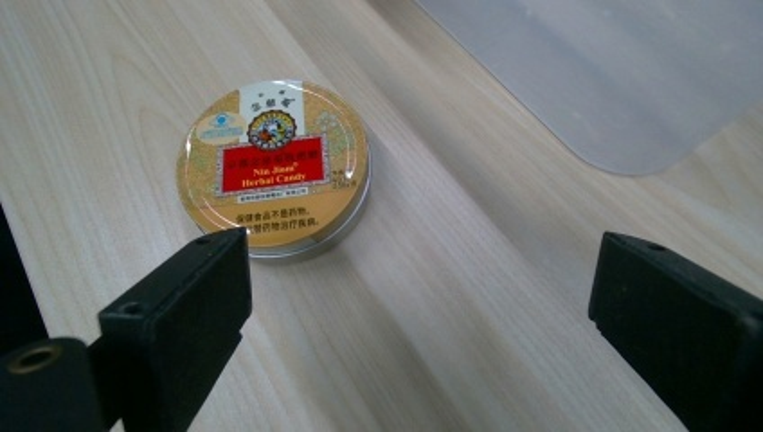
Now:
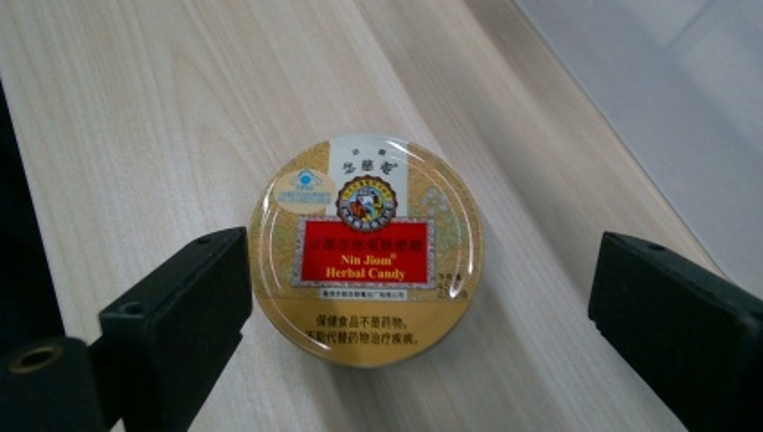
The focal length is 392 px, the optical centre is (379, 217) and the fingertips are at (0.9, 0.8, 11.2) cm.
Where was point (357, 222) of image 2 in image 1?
[265, 144]
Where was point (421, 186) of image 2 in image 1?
[315, 111]
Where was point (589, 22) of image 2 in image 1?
out of view
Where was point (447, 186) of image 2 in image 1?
[334, 108]
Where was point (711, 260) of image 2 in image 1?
[567, 147]
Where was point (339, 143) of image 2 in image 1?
[246, 90]
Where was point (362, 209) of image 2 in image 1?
[268, 135]
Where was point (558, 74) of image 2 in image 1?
[434, 30]
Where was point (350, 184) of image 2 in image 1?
[257, 118]
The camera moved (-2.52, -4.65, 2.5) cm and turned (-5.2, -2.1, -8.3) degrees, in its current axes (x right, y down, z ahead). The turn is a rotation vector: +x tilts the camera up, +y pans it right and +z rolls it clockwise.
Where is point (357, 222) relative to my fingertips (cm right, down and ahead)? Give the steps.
Same point in image 1: (265, 144)
Lens distortion: small
Corrected for the turn = (265, 144) rotated by (5.2, 2.1, 8.3) degrees = (292, 92)
Disparity in y = 92 - 222 = -130 px
Pixels from centre = 92 - 217 = -125 px
Depth = (focal length · move down - pixels from centre · move ahead) / disparity = (392 · (-4.65) - (-125) · 2.5) / (-130) = (-1822.8 - (-312.5)) / (-130) = -1510.3 / (-130) = 11.6 cm
Right of the camera = (x - centre x) · depth / focal length = (357 - 379) · 11.6 / 392 = -0.7 cm
Down from the camera = (y - centre y) · depth / focal length = (222 - 217) · 11.6 / 392 = 0.1 cm
Offset = (right, down, depth) - fingertips = (-0.7, 0.1, 11.6) - (0.9, 0.8, 11.2) = (-1.6, -0.7, 0.4) cm
Between the fingers? maybe
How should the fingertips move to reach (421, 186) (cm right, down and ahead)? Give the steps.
Same point in image 1: (315, 111)
Lens distortion: small
Corrected for the turn = (315, 111) rotated by (5.2, 2.1, 8.3) degrees = (347, 65)
Disparity in y = 65 - 186 = -121 px
Pixels from centre = 65 - 217 = -152 px
Depth = (focal length · move down - pixels from centre · move ahead) / disparity = (392 · (-4.65) - (-152) · 2.5) / (-121) = (-1822.8 - (-380)) / (-121) = -1442.8 / (-121) = 11.9 cm
Right of the camera = (x - centre x) · depth / focal length = (421 - 379) · 11.9 / 392 = 1.3 cm
Down from the camera = (y - centre y) · depth / focal length = (186 - 217) · 11.9 / 392 = -0.9 cm
Offset = (right, down, depth) - fingertips = (1.3, -0.9, 11.9) - (0.9, 0.8, 11.2) = (0.4, -1.7, 0.7) cm
Between the fingers? maybe
